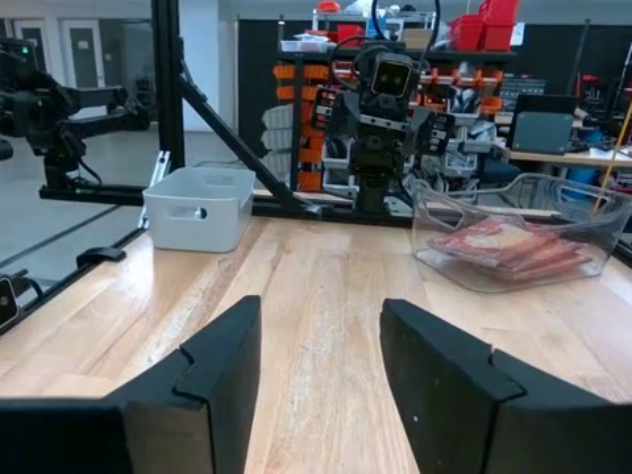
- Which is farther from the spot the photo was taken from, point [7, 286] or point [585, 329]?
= point [585, 329]
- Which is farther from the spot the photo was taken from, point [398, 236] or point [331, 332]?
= point [398, 236]
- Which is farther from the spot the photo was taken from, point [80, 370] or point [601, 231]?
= point [601, 231]
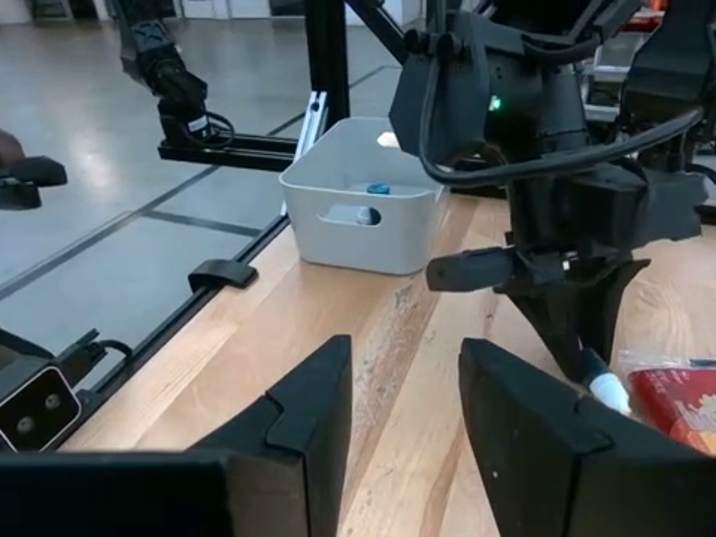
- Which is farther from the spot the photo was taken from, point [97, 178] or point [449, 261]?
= point [97, 178]
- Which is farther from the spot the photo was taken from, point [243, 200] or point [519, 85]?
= point [243, 200]
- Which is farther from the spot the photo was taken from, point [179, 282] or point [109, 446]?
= point [179, 282]
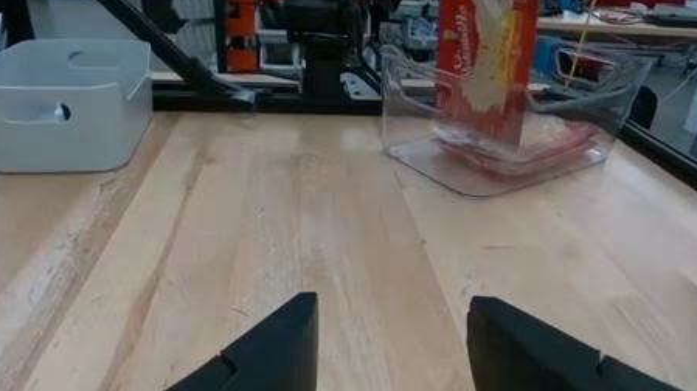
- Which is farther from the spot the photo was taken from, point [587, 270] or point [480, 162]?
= point [480, 162]
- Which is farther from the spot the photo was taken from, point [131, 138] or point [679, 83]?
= point [679, 83]
